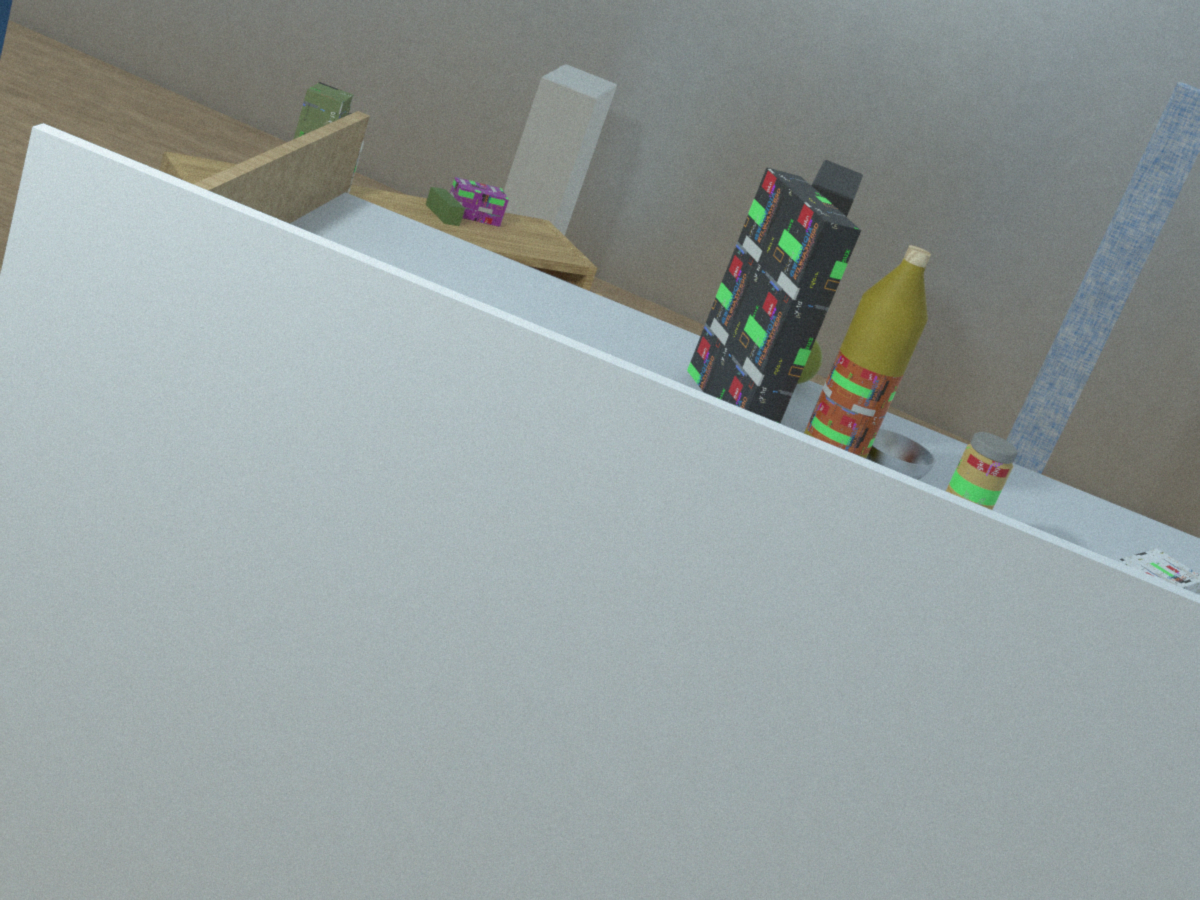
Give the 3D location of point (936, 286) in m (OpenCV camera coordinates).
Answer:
(1.028, -0.500, 5.348)

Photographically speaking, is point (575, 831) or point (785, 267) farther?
point (785, 267)

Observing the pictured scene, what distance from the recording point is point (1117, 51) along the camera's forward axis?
4999 millimetres

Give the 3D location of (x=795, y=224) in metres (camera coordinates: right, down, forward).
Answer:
(0.250, -0.289, 2.241)

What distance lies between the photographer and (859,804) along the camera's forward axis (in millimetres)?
1678

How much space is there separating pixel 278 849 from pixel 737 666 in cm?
54.6

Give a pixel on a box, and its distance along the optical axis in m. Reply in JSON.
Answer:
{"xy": [773, 296], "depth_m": 2.263}

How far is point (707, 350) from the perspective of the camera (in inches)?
94.79

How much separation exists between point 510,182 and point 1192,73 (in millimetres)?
1957

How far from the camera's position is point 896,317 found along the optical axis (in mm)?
2183

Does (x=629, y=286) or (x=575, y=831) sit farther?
(x=629, y=286)

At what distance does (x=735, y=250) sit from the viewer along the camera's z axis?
2.380 m

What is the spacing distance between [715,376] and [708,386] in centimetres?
2.1

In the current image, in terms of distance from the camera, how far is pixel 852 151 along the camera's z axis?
5304mm

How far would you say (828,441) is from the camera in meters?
2.257

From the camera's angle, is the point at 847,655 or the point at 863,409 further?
the point at 863,409

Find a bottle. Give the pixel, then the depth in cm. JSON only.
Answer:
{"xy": [873, 358], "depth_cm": 220.6}

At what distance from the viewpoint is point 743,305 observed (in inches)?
91.87

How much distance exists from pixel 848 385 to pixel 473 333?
0.762 m
